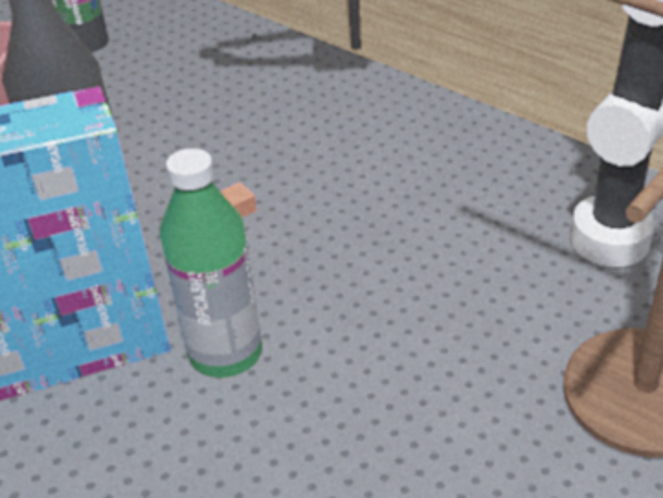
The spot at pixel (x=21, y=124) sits 0.694 m from the camera.
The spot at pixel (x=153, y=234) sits 0.949 m from the camera.
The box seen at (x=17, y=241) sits 0.713 m from the camera.
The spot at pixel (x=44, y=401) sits 0.796 m from the camera.
